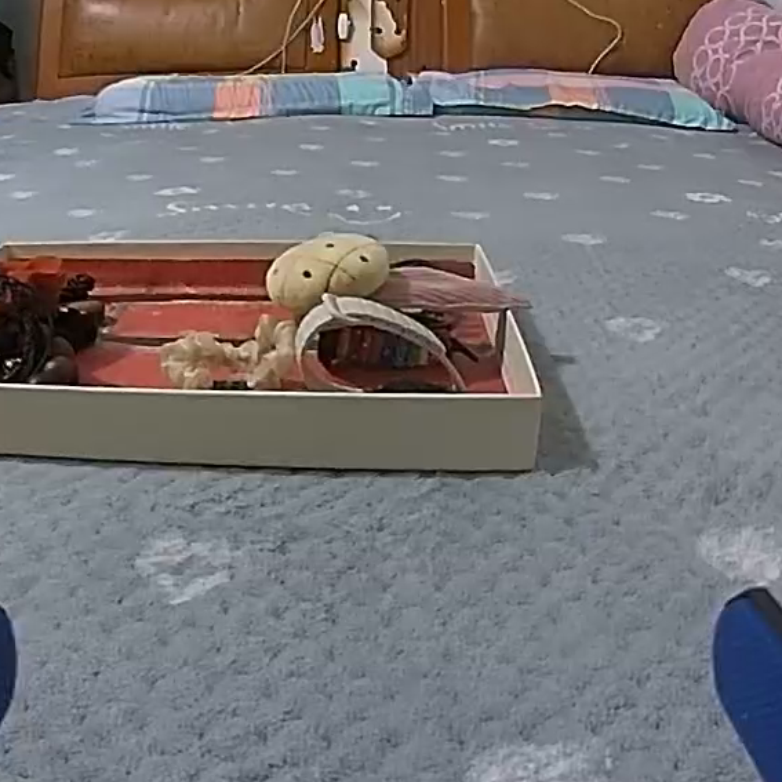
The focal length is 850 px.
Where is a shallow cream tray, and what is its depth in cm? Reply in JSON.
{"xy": [166, 429], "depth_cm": 34.2}
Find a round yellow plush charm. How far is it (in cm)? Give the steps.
Pixel: (331, 271)
Endpoints: (265, 288), (388, 254)
Size in the image = √((388 − 265)² + (288 − 254)²) = 128 px
Actual size ≈ 6.2 cm
Distance from the camera = focal length × actual size ÷ size in the image = 850 × 6.2 ÷ 128 = 41.2 cm
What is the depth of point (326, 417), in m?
0.337
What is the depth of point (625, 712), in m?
0.211
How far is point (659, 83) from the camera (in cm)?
172.2
